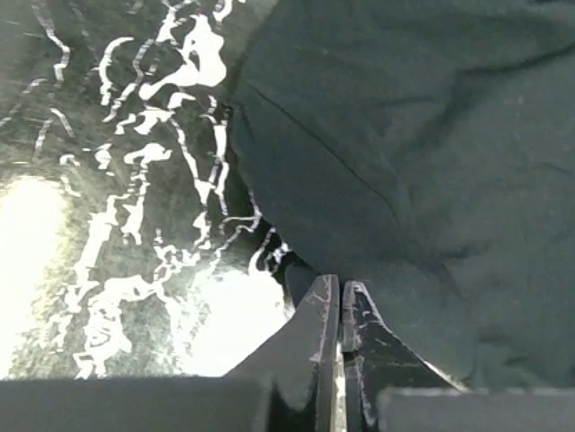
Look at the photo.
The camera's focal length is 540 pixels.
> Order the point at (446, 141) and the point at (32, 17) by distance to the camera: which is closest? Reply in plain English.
The point at (32, 17), it seems.
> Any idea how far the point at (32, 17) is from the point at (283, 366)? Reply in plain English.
Around 11.1 inches, point to point.
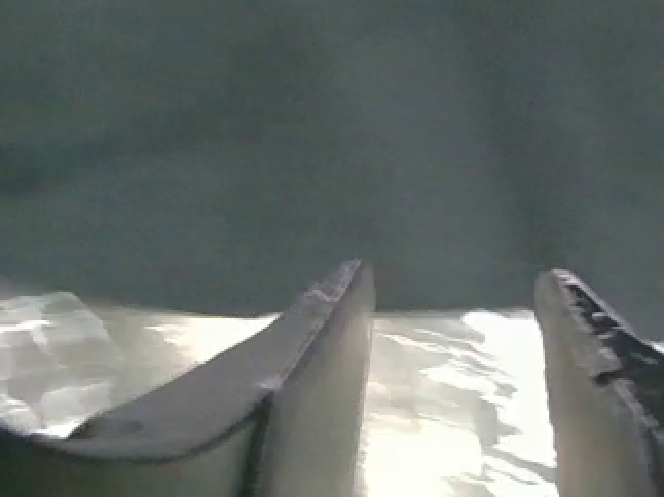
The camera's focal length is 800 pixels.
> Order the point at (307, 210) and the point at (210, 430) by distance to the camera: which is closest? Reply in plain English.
The point at (210, 430), it seems.
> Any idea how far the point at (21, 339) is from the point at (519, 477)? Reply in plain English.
Around 8.1 inches, point to point.
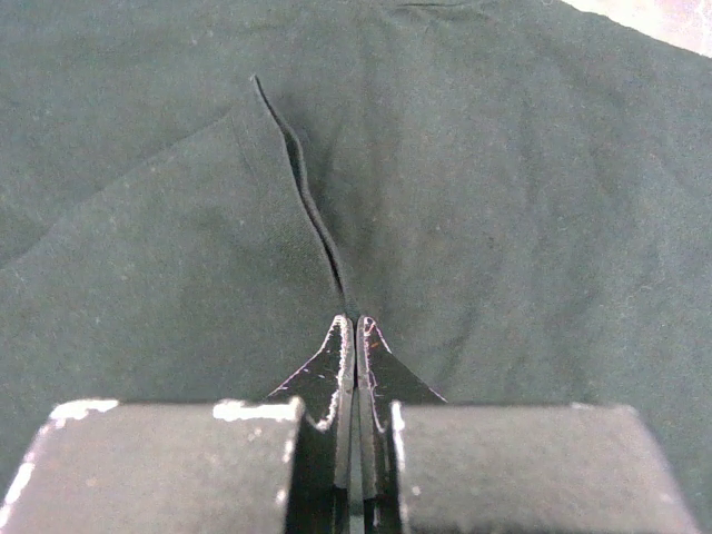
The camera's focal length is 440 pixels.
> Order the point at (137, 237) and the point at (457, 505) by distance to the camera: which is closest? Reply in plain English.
The point at (457, 505), it seems.
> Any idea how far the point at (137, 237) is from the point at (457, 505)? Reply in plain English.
Around 7.6 inches, point to point.
